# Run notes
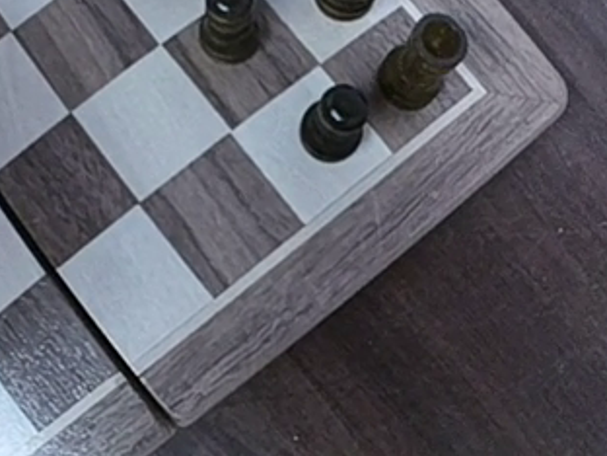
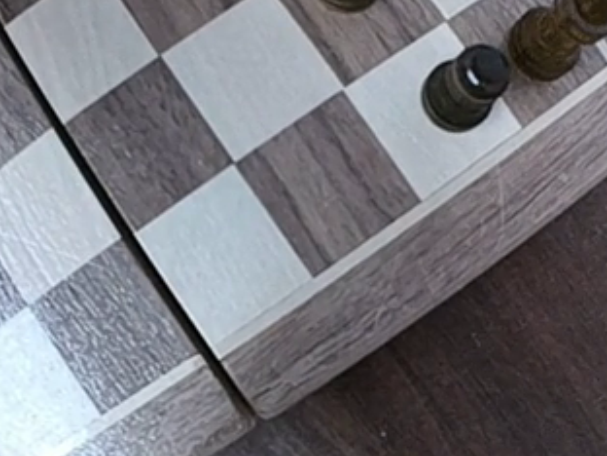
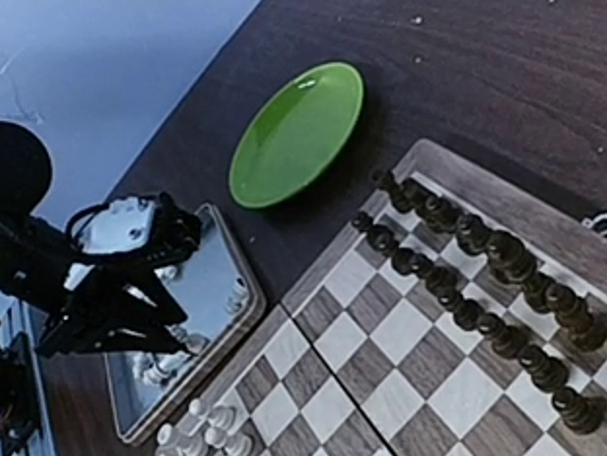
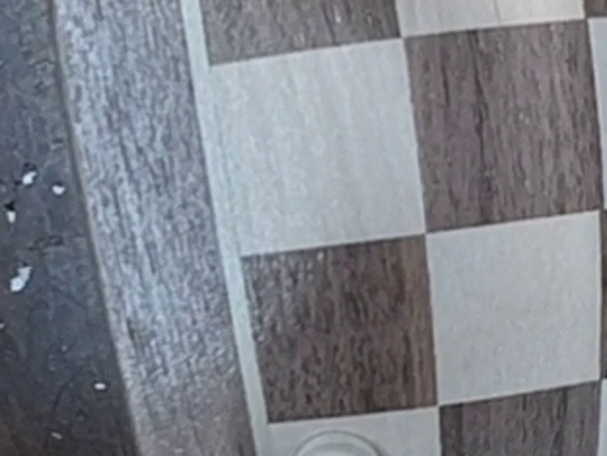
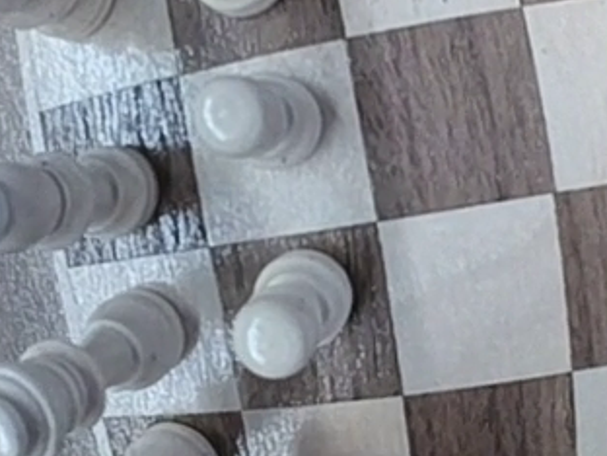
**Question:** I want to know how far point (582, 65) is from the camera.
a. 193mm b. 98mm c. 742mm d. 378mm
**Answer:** b

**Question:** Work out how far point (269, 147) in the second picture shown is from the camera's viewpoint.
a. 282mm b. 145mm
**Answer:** b

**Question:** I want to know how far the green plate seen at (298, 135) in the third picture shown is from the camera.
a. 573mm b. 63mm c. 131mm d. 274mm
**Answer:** a

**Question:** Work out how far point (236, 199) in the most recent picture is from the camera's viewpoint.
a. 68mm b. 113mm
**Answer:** b

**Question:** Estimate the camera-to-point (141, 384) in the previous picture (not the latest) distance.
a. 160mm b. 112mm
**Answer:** b

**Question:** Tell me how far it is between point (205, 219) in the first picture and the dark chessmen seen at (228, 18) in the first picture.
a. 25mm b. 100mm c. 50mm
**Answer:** c

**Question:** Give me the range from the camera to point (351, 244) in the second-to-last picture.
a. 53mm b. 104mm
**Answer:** b

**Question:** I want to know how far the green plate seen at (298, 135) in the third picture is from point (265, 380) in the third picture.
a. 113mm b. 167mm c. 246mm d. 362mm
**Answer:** c

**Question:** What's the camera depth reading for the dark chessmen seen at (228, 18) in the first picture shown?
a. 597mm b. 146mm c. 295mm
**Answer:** b

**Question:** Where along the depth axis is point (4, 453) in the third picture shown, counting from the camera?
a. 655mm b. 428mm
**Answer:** a

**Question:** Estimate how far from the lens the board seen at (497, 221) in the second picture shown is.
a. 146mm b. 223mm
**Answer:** a

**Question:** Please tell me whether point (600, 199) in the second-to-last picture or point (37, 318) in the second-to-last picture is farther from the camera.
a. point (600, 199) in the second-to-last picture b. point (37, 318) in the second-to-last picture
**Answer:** b

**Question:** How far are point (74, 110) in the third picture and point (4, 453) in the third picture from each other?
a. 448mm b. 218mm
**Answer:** a

